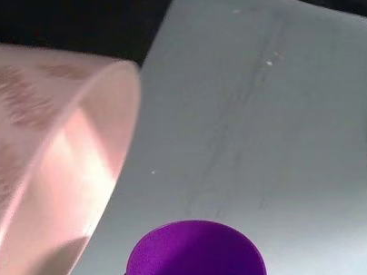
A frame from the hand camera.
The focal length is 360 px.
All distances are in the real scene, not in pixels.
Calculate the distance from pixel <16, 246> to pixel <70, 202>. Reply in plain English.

The 3D distance between pixel <16, 246> and pixel <70, 202> comes to 4.1 cm.

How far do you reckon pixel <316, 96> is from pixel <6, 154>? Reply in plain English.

The actual distance between pixel <316, 96> and pixel <6, 154> is close to 77.0 cm.

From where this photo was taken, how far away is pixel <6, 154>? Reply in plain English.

The distance from the camera to pixel <6, 154> is 10.7 cm.

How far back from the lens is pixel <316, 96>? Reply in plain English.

Pixel <316, 96> appears at a camera distance of 79.1 cm.

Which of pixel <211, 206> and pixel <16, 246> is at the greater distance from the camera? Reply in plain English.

From the camera's viewpoint, the farther of pixel <211, 206> and pixel <16, 246> is pixel <211, 206>.

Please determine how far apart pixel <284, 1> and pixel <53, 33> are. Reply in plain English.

The real-world distance between pixel <284, 1> and pixel <53, 33> is approximately 70.6 cm.

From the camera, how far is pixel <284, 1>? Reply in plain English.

Pixel <284, 1> has a depth from the camera of 82.7 cm.

